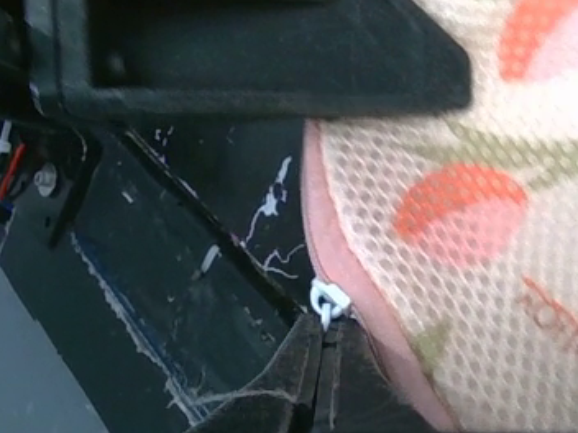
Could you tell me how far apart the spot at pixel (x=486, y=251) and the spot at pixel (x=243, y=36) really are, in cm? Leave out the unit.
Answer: 6.6
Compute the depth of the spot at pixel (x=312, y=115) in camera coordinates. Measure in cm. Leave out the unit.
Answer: 15.0
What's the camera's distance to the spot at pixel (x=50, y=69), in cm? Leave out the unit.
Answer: 12.8
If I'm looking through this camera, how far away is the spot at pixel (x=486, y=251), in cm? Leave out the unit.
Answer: 14.1
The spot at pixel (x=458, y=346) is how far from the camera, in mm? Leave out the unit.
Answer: 138
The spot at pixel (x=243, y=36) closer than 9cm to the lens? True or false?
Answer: false
